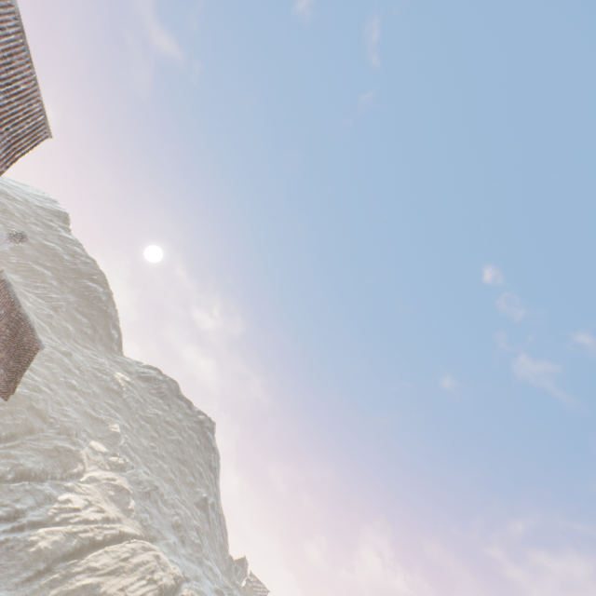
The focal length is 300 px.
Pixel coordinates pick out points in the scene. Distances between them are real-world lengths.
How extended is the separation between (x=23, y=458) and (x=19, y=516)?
28.0 ft

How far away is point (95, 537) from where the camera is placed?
3672cm

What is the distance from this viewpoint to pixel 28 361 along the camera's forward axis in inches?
767

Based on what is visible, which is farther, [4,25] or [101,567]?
[101,567]

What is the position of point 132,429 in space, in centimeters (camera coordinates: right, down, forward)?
(-4219, 3363, 7606)

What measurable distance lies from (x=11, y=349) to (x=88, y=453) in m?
45.6

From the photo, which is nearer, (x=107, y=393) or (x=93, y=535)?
(x=93, y=535)

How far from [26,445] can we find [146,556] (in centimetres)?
2168

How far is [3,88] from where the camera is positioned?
419 inches

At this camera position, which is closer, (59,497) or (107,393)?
(59,497)

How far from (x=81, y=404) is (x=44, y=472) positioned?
25737mm

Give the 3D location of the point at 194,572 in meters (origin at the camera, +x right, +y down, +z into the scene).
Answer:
(-17.98, 47.48, 51.59)

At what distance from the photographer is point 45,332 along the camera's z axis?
242ft

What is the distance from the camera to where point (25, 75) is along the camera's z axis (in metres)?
11.6

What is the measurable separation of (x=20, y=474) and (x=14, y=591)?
13.4 m

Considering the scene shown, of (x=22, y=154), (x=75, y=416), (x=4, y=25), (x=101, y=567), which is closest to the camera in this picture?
(x=4, y=25)

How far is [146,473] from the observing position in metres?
64.4

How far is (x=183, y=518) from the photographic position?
6438 centimetres

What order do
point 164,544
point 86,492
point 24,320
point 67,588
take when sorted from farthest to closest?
point 164,544
point 86,492
point 67,588
point 24,320

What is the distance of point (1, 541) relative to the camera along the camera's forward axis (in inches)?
1090

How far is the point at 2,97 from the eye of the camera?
422 inches

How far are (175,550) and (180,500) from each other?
888 inches

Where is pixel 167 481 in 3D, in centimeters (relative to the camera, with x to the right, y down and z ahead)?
(-3202, 4502, 7294)
